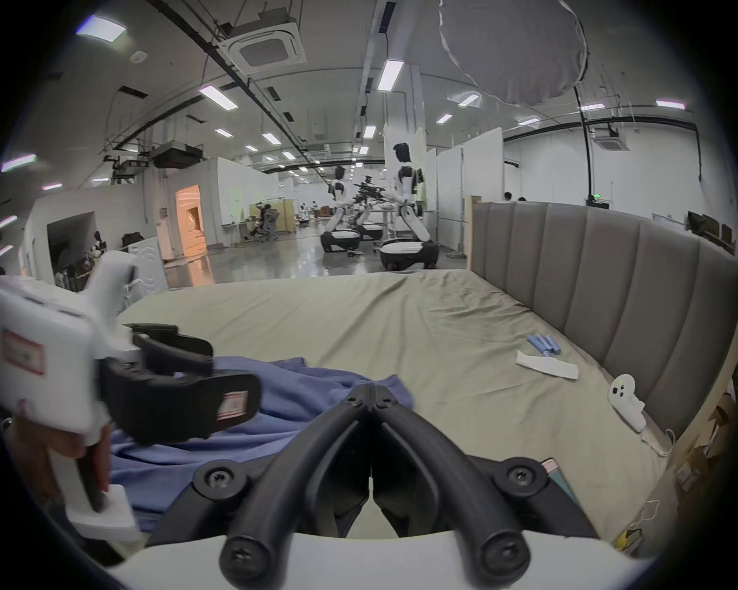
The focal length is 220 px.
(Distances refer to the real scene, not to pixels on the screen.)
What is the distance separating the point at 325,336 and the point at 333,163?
824.5cm

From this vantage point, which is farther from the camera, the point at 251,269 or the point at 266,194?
the point at 266,194

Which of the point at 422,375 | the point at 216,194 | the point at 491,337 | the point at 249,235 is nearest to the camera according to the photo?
the point at 422,375

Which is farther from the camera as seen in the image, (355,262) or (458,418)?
(355,262)

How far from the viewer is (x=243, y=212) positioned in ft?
22.08

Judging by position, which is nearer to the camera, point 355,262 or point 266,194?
point 355,262

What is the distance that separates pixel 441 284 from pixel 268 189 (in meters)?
8.66

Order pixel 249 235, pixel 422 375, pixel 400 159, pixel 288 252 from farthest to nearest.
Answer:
pixel 249 235
pixel 288 252
pixel 400 159
pixel 422 375

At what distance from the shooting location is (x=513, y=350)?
0.43 meters

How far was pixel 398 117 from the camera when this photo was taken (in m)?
4.58

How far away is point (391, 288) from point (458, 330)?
0.35 meters

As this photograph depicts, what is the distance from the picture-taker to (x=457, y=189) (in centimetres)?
298.0

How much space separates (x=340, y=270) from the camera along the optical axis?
283.0 cm

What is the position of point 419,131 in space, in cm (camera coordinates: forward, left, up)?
(289.1, -83.5, 270.5)

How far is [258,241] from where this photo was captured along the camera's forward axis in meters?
6.28

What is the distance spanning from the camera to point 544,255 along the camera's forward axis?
0.51 meters

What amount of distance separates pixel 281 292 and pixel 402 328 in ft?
1.72

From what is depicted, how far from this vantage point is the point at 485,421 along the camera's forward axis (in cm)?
27.8

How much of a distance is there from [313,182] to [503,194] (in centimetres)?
695.6

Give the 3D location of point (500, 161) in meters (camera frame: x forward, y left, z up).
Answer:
(1.815, -1.439, 1.460)

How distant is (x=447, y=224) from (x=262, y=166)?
285.83 inches

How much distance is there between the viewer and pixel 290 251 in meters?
4.46

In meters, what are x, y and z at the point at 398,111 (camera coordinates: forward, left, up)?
(4.510, -0.796, 4.952)
